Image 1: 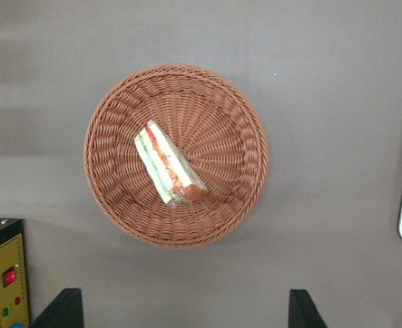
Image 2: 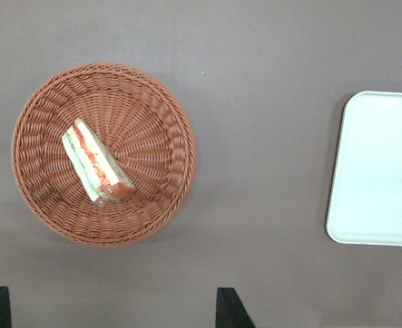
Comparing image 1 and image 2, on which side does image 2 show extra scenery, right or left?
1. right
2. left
1.

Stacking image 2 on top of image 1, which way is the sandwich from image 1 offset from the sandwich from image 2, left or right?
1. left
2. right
2.

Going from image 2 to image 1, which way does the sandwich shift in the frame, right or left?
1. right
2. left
1.

